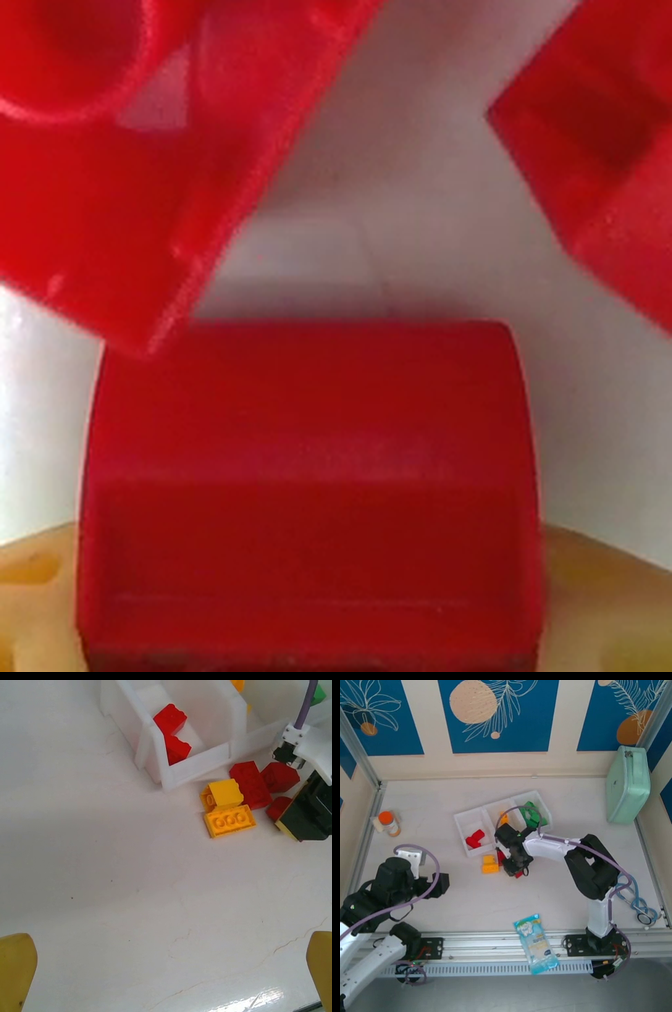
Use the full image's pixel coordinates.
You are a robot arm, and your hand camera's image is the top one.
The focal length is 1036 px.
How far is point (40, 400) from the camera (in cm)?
9.1
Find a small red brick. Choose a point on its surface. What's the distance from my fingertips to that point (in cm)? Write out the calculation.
Where the fingertips would meet: at (309, 581), depth ≈ 9.4 cm
Small red brick: at (305, 487), depth ≈ 6.6 cm
Ahead = object depth - fingertip depth = 6.6 - 9.4 = -2.8 cm
Right of the fingertips ≈ -0.1 cm
Down from the fingertips ≈ -1.6 cm
Distance = sqrt(ahead^2 + right^2 + down^2) = sqrt((-2.8)^2 + (-0.1)^2 + (-1.6)^2) = 3.2 cm
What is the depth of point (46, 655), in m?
0.07
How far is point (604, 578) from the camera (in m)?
0.08
